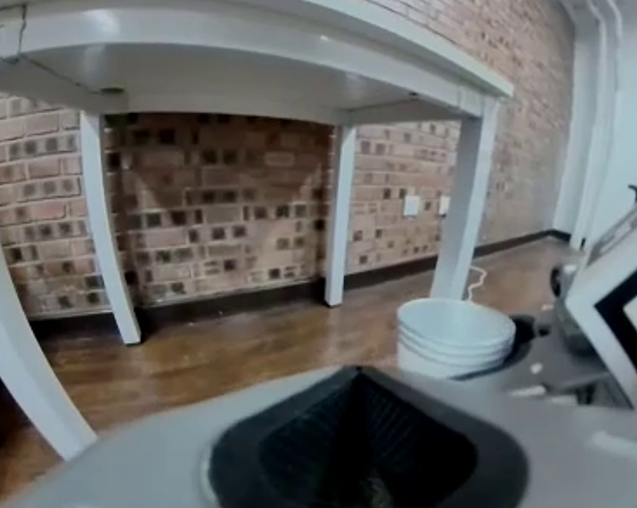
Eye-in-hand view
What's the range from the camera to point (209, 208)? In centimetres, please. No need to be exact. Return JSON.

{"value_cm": 73}

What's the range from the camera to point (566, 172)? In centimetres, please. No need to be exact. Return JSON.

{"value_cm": 179}

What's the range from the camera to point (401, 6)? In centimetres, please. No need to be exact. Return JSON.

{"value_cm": 72}

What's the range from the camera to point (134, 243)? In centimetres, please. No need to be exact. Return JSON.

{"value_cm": 67}

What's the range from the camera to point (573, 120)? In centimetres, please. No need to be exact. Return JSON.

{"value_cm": 160}

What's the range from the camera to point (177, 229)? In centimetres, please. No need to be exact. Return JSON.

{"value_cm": 72}

